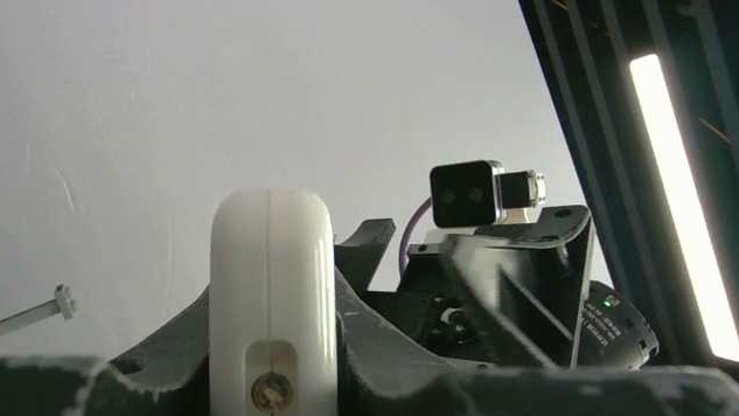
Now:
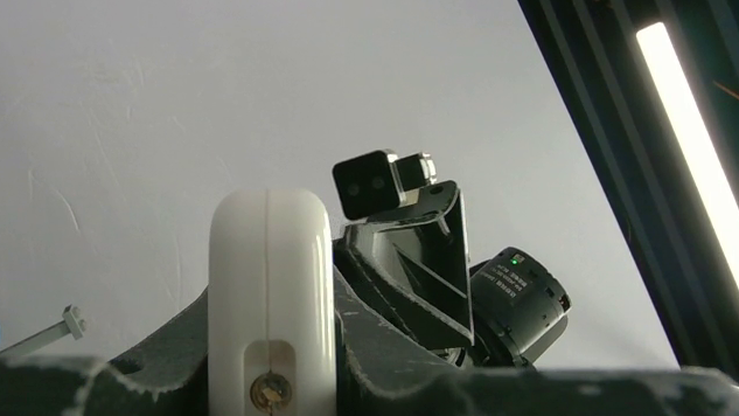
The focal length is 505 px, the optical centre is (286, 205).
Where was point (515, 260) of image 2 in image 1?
moved
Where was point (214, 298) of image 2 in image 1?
on the gripper
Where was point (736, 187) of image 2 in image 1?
[710, 221]
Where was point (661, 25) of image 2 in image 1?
[654, 57]
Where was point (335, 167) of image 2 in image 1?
moved
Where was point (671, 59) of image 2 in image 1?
[661, 92]
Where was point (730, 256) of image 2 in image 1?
[698, 287]
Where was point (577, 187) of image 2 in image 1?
hidden
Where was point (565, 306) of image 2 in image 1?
moved
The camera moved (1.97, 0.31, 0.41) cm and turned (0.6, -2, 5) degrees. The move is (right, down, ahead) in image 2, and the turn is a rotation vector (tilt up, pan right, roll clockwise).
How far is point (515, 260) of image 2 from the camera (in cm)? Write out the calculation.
In image 1: it moved, so can't triangulate
Estimated depth ≈ 32.8 cm
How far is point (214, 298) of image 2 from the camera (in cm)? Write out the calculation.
In image 1: it moves with the camera, so can't triangulate
Estimated depth ≈ 7.9 cm
